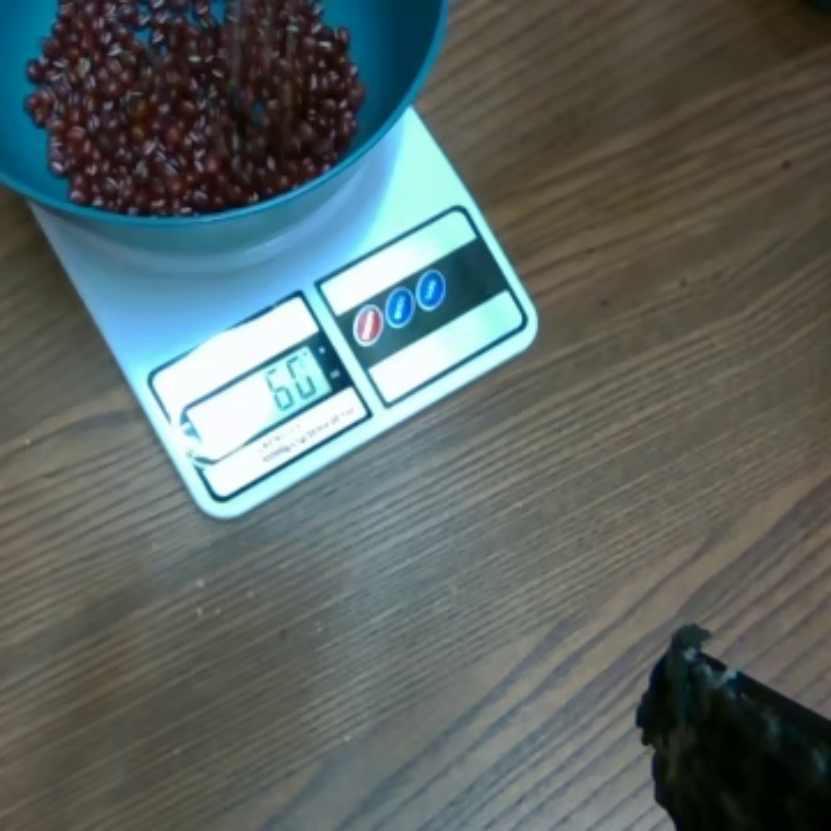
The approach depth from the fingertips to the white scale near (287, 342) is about 20.0 cm.
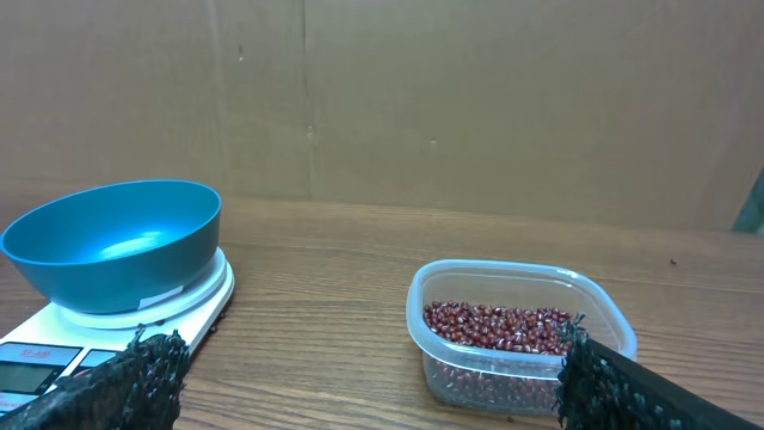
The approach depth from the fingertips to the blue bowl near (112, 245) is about 27.7 cm.
